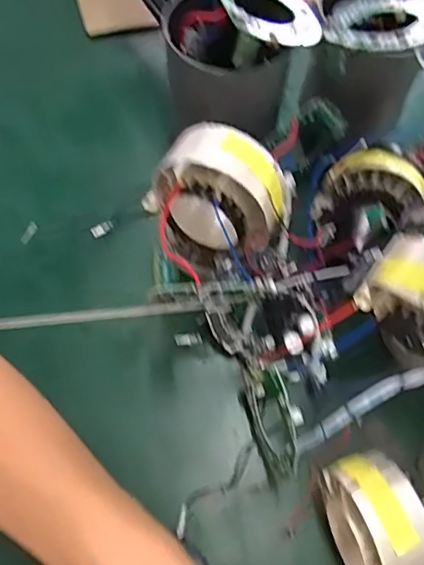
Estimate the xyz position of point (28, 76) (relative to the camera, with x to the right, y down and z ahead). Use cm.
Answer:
(-14.1, -15.9, 43.7)

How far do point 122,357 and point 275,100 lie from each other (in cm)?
18.3

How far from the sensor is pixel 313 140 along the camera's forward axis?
37.4 cm

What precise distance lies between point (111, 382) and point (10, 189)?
0.151 m

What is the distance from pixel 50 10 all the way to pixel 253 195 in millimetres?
303

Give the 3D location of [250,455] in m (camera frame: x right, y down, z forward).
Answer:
(0.022, 0.097, 0.304)

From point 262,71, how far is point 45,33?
0.738ft

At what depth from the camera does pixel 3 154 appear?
1.345 ft

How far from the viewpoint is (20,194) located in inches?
14.78

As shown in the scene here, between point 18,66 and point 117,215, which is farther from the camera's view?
point 18,66

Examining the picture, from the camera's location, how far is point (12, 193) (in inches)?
14.90

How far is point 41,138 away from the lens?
0.418 metres

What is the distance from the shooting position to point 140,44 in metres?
0.471

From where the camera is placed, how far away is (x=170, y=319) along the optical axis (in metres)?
0.345

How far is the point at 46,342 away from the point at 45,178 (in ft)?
0.407

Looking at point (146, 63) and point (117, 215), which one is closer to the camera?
point (117, 215)

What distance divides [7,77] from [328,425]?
0.360 metres

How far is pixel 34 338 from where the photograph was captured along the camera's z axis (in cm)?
34.1

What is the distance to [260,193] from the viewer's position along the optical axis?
27.4 centimetres

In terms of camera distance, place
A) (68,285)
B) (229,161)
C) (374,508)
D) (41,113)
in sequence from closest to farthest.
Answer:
(374,508)
(229,161)
(68,285)
(41,113)

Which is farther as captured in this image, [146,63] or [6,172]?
[146,63]

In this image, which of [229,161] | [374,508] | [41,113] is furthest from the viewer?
[41,113]

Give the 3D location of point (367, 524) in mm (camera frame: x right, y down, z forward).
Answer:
(68, 107, 234)
